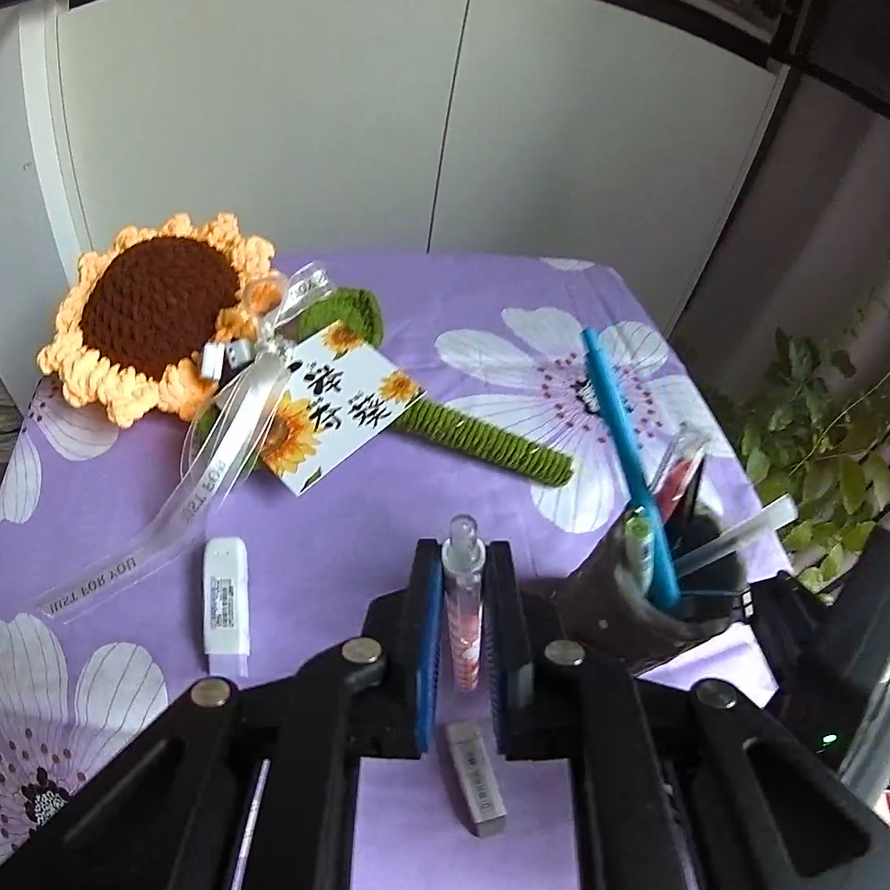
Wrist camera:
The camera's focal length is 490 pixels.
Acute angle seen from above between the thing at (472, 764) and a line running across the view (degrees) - 76 degrees
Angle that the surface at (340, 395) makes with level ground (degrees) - 7 degrees
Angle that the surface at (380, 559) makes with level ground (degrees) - 0 degrees
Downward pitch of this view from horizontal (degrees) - 52 degrees
